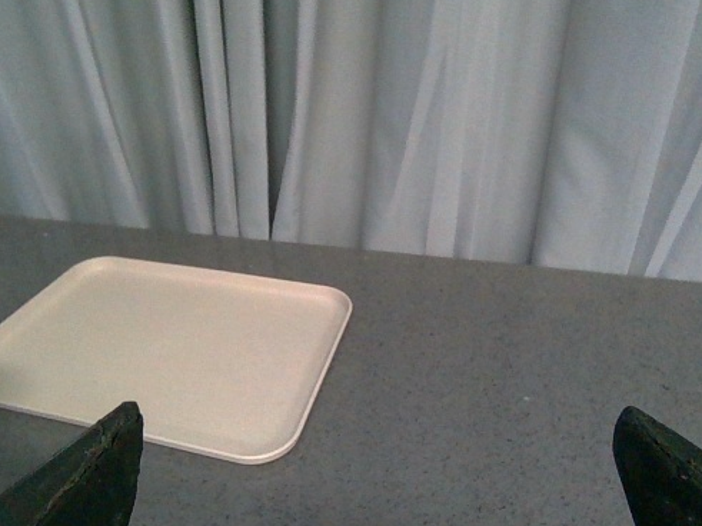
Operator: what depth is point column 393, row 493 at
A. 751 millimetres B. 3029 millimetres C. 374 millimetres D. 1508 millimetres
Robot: C
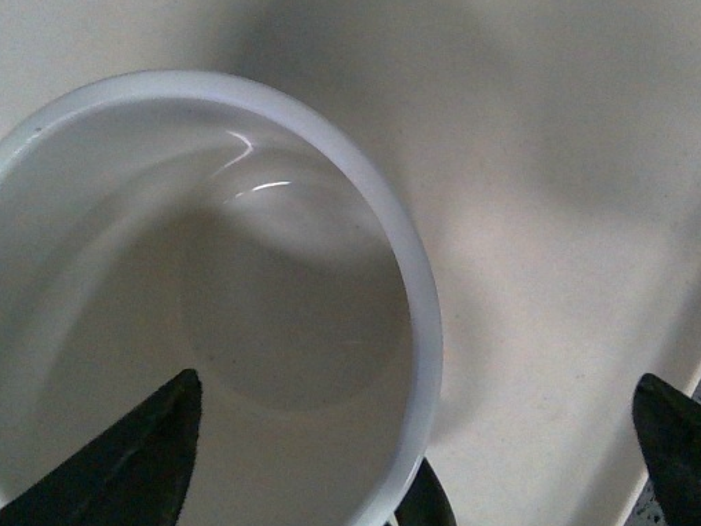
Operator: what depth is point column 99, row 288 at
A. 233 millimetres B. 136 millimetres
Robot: B
